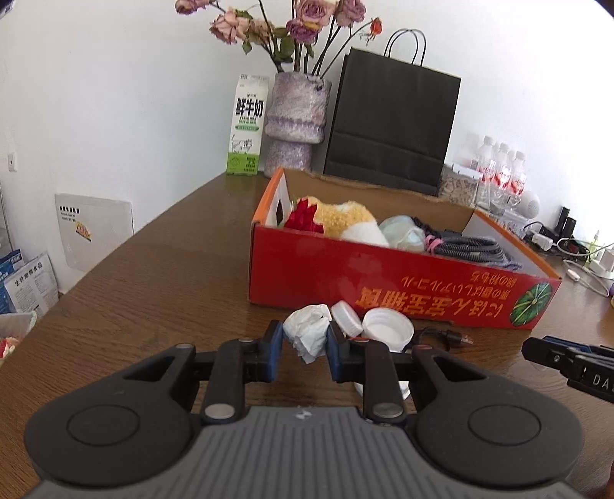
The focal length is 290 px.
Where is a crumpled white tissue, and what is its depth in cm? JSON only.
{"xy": [309, 334], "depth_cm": 13.4}
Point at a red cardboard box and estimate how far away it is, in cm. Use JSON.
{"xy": [384, 284], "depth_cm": 21.7}
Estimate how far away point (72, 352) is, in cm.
14.3
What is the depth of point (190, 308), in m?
0.214
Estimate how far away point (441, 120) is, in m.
0.511
